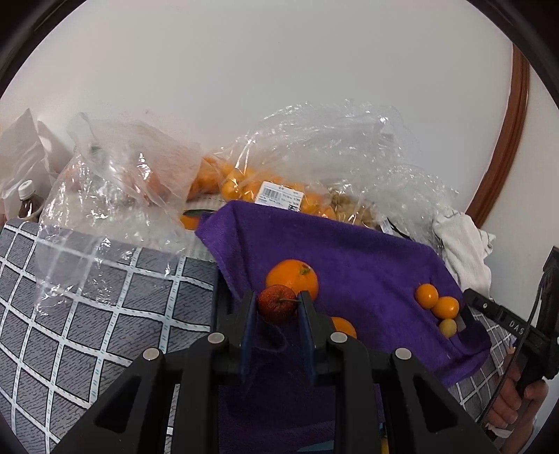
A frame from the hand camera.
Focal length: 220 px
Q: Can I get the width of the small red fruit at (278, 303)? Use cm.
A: My estimate is 2.2 centimetres.
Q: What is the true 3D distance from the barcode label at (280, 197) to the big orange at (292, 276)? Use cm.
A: The distance is about 14.8 centimetres.
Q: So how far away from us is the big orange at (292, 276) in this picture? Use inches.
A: Maybe 6.2 inches.
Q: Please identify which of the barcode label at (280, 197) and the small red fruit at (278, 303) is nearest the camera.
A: Going with the small red fruit.
